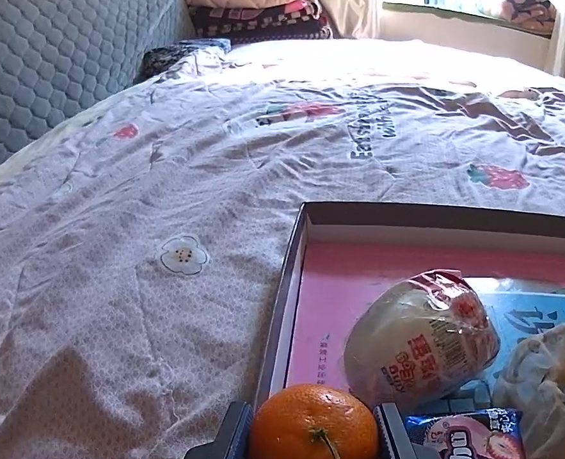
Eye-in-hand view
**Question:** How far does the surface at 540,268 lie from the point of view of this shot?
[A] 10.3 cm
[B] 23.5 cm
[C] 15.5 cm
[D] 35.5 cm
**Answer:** [B]

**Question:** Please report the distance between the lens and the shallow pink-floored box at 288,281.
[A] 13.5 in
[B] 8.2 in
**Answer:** [B]

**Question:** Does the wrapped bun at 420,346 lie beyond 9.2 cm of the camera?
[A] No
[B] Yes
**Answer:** [B]

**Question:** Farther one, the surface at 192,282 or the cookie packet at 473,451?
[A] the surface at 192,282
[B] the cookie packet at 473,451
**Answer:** [A]

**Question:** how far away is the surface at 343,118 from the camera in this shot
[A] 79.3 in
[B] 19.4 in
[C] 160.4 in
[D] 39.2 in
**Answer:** [B]

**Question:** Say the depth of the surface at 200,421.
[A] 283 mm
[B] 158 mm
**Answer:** [B]

